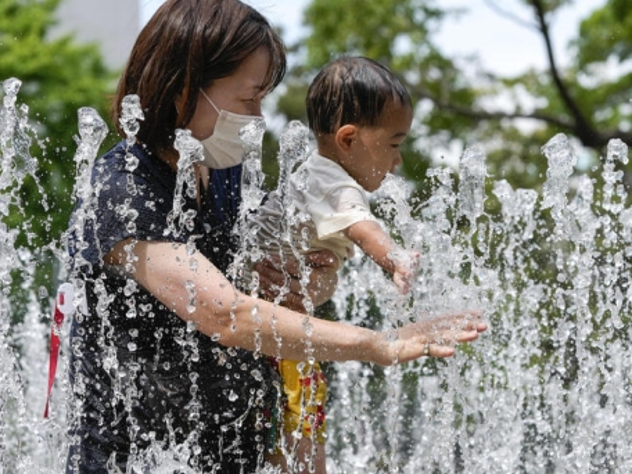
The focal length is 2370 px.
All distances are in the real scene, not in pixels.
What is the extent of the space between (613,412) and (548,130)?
30.2m

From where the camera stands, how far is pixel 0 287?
718 centimetres

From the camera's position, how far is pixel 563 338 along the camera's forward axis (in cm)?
957

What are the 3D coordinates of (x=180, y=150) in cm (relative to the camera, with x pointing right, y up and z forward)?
(-25, 16, 444)

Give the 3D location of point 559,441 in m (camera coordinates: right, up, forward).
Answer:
(1.03, -0.87, 10.06)

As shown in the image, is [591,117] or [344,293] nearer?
[344,293]

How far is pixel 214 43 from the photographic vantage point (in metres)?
4.40

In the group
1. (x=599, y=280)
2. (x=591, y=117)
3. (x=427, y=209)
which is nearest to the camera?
(x=427, y=209)

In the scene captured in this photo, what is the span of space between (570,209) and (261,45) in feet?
15.9

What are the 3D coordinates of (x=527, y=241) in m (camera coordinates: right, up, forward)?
(0.91, -0.02, 10.17)

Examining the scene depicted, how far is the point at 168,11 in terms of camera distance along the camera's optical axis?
445 cm

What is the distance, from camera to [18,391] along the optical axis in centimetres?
734

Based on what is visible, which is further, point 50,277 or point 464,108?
point 464,108

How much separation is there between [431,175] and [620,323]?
156cm

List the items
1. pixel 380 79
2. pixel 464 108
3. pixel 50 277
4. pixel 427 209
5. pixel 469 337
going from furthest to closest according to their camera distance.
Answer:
pixel 464 108 → pixel 50 277 → pixel 427 209 → pixel 380 79 → pixel 469 337

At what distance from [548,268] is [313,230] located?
15.9ft

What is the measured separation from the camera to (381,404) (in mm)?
10687

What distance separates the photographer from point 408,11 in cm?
2818

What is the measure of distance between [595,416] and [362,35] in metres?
19.6

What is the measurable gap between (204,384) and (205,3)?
0.72 m

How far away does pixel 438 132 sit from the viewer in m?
28.6

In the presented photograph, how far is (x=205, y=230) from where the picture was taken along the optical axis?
462cm

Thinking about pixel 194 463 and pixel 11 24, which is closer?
pixel 194 463
